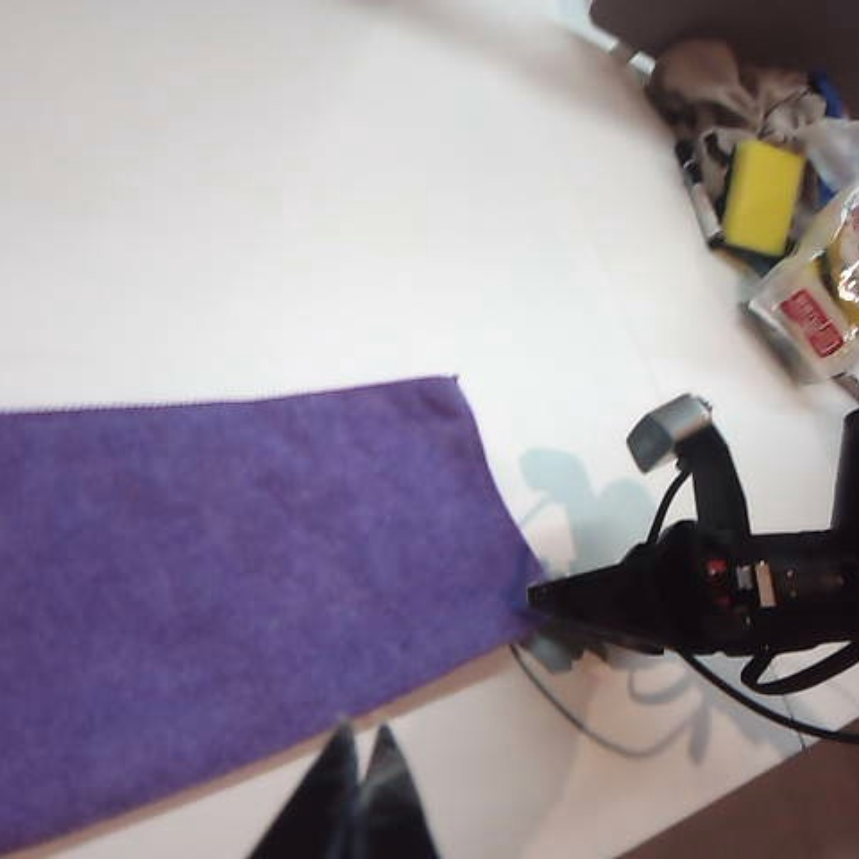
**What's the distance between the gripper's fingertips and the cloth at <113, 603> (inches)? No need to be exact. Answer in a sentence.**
The cloth at <113, 603> sits 9in from the gripper's fingertips.

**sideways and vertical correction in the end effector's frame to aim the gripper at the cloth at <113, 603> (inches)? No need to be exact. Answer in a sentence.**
Aligning the claw with the cloth at <113, 603> in the tool frame takes 4in left and 5in down.

